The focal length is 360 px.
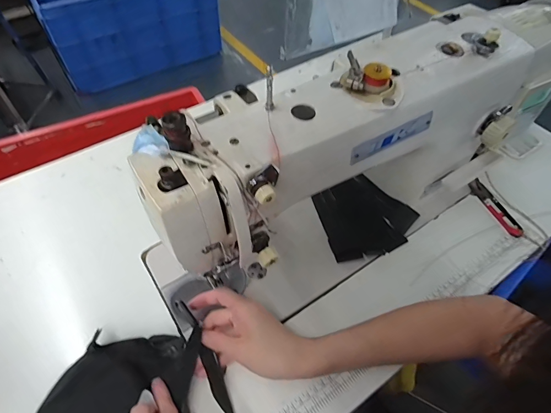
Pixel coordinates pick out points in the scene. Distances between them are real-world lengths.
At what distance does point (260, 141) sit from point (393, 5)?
57.2 cm

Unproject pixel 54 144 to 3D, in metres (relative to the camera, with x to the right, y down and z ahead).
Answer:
(-0.664, -0.187, 1.077)

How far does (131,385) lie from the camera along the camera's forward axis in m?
0.363

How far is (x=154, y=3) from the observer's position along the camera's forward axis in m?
1.787

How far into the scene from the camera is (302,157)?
304mm

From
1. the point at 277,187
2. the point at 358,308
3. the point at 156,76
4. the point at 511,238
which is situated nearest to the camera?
the point at 277,187

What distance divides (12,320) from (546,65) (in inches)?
28.84

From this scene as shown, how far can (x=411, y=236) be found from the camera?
1.618 feet

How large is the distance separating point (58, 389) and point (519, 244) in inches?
23.14

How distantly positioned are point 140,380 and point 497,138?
49.2 cm

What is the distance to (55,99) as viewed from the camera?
1.951 metres

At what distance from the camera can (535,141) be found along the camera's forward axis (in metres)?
0.622

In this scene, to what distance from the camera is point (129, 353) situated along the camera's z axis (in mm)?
374

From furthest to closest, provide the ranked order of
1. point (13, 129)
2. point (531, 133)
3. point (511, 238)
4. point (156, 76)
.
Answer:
point (156, 76), point (13, 129), point (531, 133), point (511, 238)

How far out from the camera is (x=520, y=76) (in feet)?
1.409

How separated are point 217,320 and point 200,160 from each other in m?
0.203

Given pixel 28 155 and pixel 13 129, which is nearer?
pixel 28 155

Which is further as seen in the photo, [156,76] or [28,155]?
[156,76]

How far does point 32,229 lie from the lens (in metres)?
0.500

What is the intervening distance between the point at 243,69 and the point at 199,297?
1.929 meters

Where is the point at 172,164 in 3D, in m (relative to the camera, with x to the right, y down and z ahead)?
(-0.078, -0.032, 0.270)

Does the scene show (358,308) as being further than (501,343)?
Yes

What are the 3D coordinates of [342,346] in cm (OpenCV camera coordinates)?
(6.5, 13.6, 34.7)
